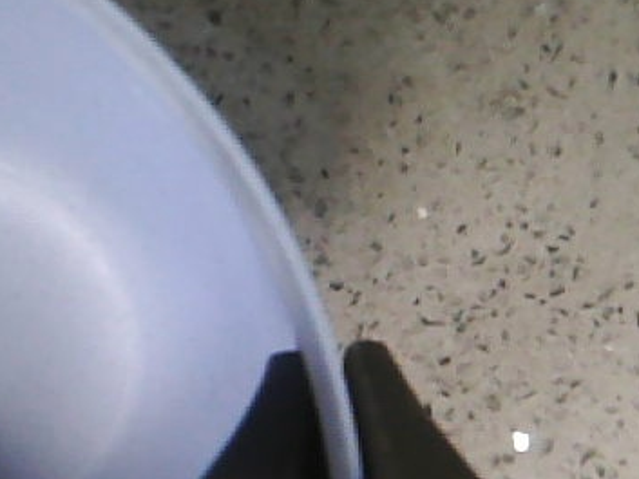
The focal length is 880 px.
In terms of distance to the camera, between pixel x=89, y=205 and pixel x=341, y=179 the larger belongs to pixel x=341, y=179.
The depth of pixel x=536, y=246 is 6.4 inches.
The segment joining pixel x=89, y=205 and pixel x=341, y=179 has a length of 1.8 inches.
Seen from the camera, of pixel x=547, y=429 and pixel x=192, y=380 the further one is pixel x=547, y=429.
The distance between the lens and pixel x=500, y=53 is 6.2 inches.
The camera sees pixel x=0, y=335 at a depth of 5.8 inches.
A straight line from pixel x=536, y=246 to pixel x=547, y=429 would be 1.3 inches long.
